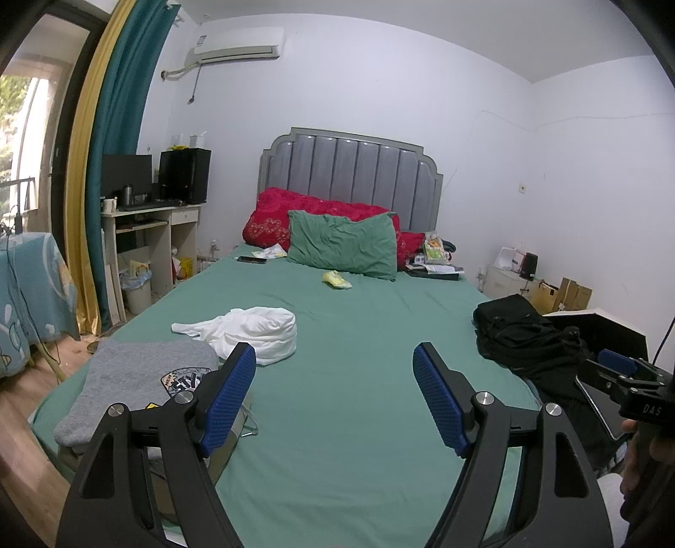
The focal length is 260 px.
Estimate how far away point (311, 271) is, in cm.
133.3
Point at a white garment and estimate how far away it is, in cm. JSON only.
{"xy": [270, 330], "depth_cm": 58.8}
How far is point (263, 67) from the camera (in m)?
1.628
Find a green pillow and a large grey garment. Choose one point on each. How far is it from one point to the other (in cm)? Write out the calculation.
Green pillow: at (329, 242), depth ≈ 142.1 cm
Large grey garment: at (139, 375), depth ≈ 30.1 cm
Difference in the image plane ≈ 43.8 cm
Depth difference = 142.1 - 30.1 = 112.0 cm
Straight-line distance = sqrt(difference in the image plane^2 + depth difference^2) = sqrt(43.8^2 + 112.0^2) = 120.3 cm
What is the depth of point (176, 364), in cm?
34.5
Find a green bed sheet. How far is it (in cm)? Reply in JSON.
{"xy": [348, 463], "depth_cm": 34.5}
